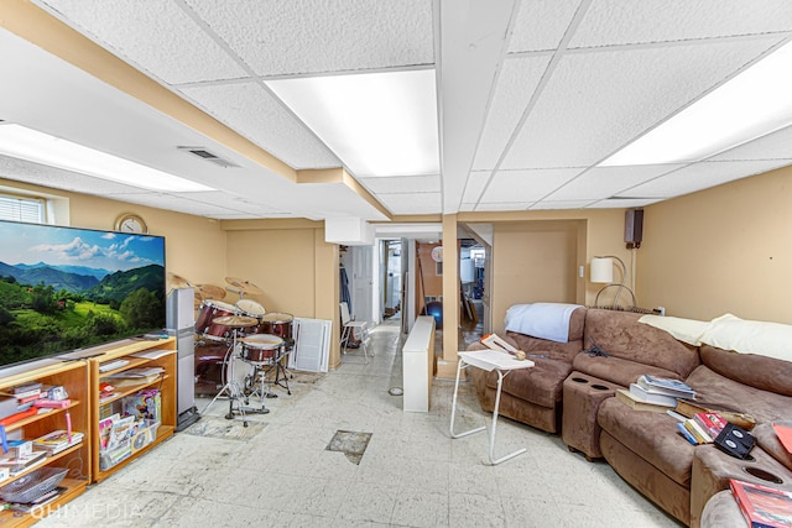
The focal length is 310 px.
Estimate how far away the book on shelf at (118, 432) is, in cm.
233.2
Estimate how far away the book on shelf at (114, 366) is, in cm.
233.6
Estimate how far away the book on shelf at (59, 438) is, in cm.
197.1
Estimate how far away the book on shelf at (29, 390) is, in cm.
190.6
